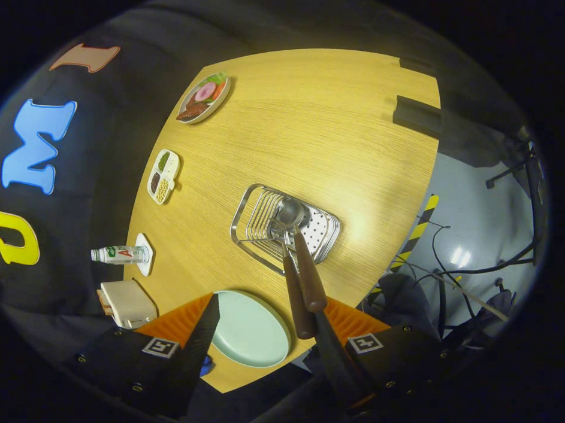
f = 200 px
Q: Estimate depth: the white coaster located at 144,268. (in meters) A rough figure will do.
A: 0.49 m
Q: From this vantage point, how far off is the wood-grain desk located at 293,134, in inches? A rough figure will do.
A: 13 in
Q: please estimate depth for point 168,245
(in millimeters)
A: 453 mm
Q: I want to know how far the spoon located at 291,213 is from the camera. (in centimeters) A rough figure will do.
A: 27 cm
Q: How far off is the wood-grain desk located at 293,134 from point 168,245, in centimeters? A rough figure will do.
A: 43 cm
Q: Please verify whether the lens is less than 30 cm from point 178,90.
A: no
